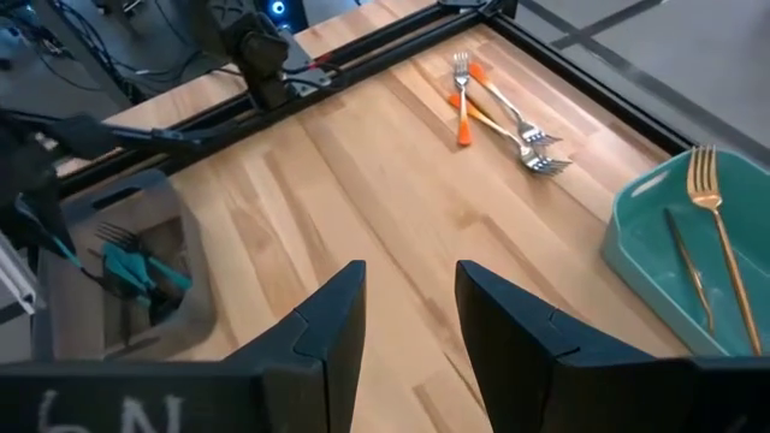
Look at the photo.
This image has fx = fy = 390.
(1) Looking down the gripper's axis, how far ahead of the tips is the fork at pixel (702, 170)? No need to be exact.
Solution: Approx. 27cm.
(2) What is the separation between the fingertips and the teal handle at pixel (177, 278)? No need to be exact.
Solution: Around 43cm to the teal handle at pixel (177, 278).
(3) Estimate how far the fork at pixel (702, 170) sits to the left or right of the gripper tips. No need to be exact.
Solution: Maybe 30cm to the right.
